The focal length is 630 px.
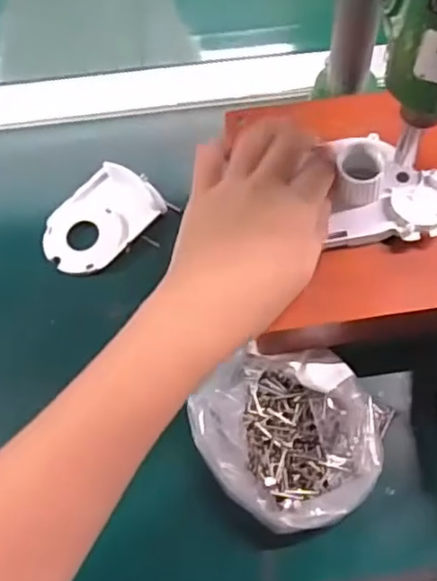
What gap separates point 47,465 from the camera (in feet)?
0.935

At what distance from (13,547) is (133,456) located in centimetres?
6.1

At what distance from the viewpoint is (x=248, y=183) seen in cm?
31.6

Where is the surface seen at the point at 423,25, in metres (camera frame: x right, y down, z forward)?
(0.078, -0.102, 0.231)

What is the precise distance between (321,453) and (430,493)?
0.069 metres

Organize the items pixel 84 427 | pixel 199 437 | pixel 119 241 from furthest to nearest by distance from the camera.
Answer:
pixel 119 241
pixel 199 437
pixel 84 427

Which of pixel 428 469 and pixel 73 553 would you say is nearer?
pixel 73 553

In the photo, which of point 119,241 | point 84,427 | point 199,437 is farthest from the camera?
point 119,241

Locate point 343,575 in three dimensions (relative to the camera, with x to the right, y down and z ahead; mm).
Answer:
(71, 159, 355)

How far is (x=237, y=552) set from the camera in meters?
0.364

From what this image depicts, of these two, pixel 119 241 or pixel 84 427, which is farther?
pixel 119 241

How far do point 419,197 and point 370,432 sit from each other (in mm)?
135

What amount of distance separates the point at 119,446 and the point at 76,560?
0.181 ft

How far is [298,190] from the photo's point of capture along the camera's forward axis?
316 mm

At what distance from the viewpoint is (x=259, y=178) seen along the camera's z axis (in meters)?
0.316

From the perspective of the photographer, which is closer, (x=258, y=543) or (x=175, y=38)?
(x=258, y=543)

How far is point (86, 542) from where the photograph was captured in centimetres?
30.2

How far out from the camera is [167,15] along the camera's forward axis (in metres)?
0.521

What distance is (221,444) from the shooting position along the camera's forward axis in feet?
1.201

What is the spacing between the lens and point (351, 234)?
34.7 cm

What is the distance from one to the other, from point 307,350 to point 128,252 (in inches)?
5.68

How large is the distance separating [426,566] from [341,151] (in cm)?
23.7

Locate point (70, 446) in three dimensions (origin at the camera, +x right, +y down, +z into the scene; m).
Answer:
(-0.065, 0.069, 0.290)
